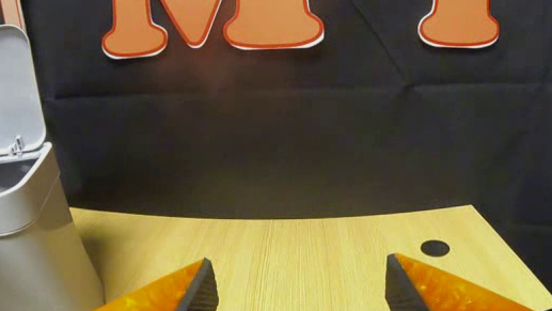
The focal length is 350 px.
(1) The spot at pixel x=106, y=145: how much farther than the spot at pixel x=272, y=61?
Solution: Approx. 0.097 meters.
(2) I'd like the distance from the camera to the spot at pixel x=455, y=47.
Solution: Approx. 0.429 meters.
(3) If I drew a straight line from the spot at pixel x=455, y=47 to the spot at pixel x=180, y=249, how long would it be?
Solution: Approx. 0.586 meters.
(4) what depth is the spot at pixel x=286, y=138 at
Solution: Approx. 0.527 meters.
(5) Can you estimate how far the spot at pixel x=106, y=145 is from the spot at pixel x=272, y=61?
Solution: Approx. 0.340 meters.
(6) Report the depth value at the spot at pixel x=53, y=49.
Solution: Approx. 0.464 meters.
